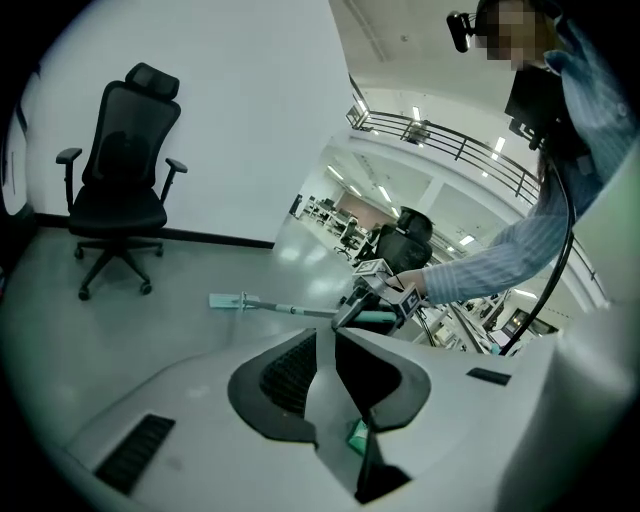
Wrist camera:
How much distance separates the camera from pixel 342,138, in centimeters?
313.0 centimeters
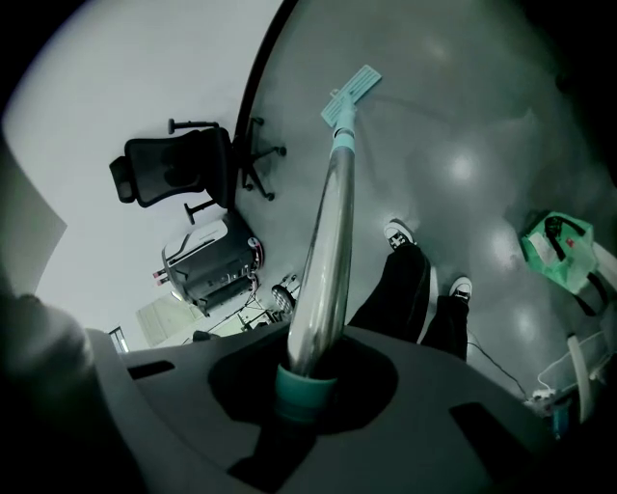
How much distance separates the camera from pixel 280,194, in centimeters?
113.0 centimeters
